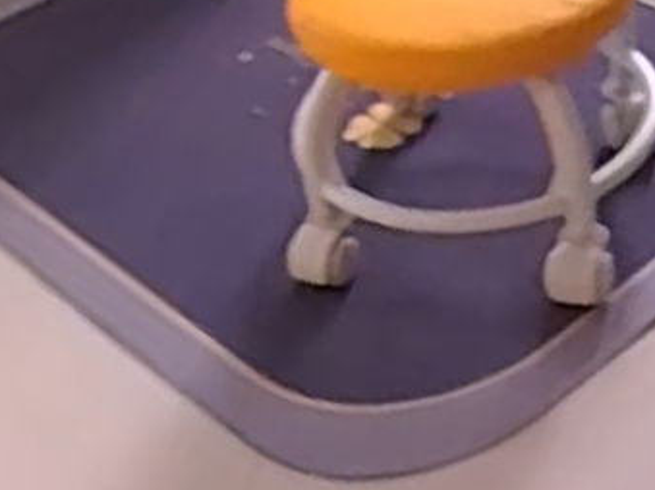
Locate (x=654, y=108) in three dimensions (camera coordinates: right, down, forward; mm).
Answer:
(224, -94, 957)

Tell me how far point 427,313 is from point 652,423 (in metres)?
0.185

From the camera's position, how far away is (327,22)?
0.885 metres

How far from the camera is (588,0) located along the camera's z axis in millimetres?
869

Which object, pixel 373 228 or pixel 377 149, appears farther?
pixel 377 149

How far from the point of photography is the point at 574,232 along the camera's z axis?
0.908 m

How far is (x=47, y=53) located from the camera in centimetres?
131.2

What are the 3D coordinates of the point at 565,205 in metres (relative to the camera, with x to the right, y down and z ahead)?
(0.152, -0.025, 0.895)

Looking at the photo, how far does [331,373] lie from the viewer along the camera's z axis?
964 mm

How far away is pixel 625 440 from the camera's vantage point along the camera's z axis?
0.824 meters

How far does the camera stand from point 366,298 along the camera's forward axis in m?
0.964

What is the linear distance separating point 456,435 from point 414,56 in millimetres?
232

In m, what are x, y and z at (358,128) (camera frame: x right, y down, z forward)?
(0.025, -0.094, 1.136)

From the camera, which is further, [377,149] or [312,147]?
[377,149]

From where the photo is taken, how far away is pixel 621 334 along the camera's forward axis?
89.6 centimetres

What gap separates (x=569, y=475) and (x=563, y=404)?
0.058m

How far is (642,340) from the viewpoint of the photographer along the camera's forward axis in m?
0.888

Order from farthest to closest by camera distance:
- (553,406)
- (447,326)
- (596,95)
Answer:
(596,95), (447,326), (553,406)

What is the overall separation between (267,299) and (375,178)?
15.5 cm

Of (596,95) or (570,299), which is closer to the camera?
(570,299)

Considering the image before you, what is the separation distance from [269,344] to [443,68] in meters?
0.237

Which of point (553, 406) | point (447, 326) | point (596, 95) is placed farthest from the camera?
point (596, 95)

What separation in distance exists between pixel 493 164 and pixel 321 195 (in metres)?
0.190
